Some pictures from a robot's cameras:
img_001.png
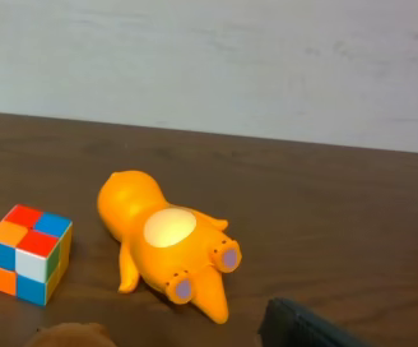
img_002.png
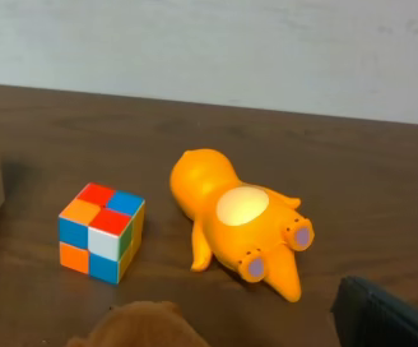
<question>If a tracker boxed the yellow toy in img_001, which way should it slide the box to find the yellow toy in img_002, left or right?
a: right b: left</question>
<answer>a</answer>
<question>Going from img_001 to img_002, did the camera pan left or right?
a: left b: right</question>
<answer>a</answer>
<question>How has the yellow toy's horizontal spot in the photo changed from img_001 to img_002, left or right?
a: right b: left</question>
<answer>a</answer>
